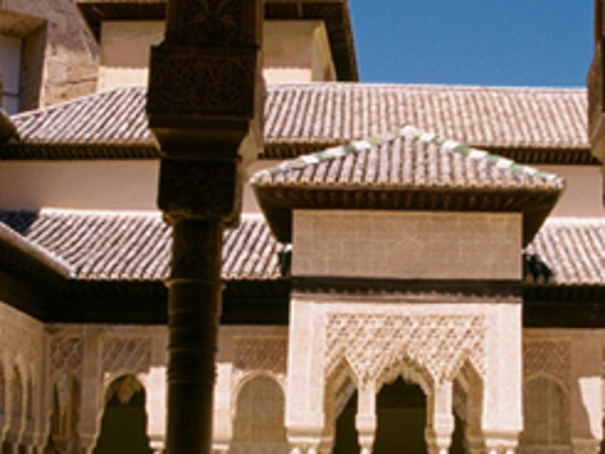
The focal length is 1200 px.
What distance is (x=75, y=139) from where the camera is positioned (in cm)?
2509

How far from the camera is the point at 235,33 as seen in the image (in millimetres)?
4552

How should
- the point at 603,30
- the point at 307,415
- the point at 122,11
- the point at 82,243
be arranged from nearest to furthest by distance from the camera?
1. the point at 603,30
2. the point at 307,415
3. the point at 82,243
4. the point at 122,11

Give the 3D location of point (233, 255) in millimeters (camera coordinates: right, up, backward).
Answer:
(-1253, -528, -22088)

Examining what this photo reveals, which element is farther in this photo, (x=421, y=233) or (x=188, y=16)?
(x=421, y=233)

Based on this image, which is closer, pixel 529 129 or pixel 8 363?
pixel 8 363

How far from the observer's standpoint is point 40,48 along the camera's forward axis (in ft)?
107

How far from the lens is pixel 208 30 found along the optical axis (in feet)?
15.0

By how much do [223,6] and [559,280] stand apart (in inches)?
676

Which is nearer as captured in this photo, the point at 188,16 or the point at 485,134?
the point at 188,16

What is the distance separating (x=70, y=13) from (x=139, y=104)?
22.6ft

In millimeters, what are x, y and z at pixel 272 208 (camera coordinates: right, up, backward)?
(-478, 299, -19944)

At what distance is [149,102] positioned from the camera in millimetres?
4473

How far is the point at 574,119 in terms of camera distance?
86.7 feet

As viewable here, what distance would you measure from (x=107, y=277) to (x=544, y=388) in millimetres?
9070

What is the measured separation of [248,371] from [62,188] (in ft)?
22.2

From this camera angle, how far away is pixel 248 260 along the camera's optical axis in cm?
2185

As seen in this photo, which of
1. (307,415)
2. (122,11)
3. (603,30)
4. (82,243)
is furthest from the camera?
(122,11)

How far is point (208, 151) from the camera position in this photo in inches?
177

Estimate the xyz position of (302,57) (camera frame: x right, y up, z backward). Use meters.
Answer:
(0.02, 4.11, -29.49)

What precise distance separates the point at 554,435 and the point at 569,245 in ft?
12.9

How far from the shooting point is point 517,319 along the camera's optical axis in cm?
1918

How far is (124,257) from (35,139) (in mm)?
4108
